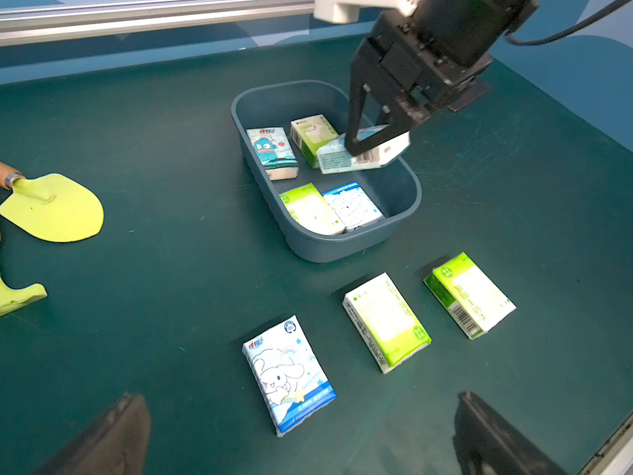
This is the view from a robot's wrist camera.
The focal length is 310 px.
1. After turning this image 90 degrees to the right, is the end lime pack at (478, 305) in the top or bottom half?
bottom
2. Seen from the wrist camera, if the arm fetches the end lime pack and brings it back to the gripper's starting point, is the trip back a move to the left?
yes
